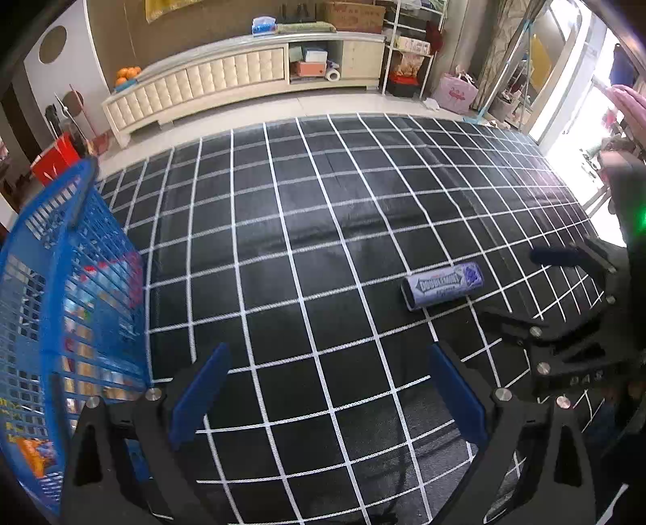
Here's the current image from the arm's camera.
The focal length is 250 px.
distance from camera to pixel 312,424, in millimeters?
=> 156
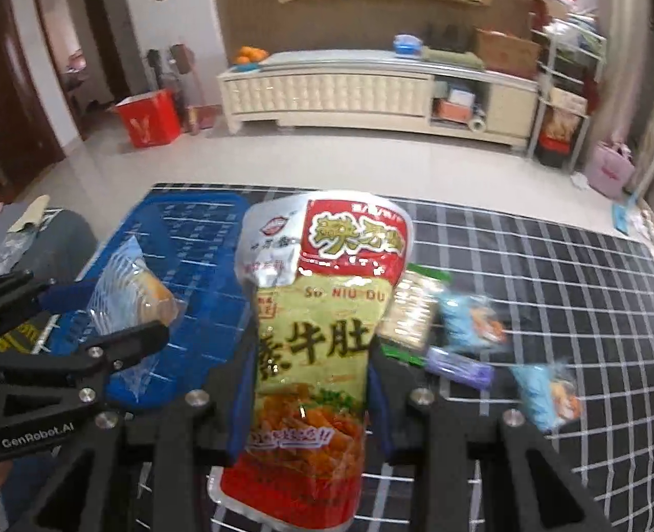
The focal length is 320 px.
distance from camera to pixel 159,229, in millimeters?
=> 382
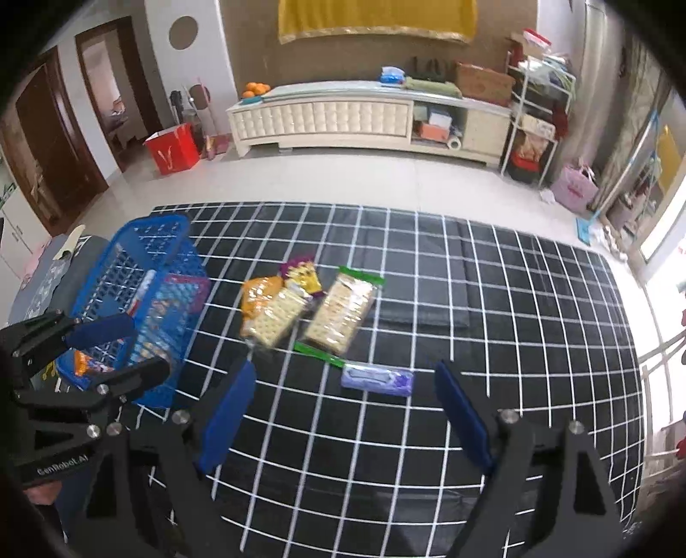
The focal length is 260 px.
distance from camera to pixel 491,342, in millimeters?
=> 298
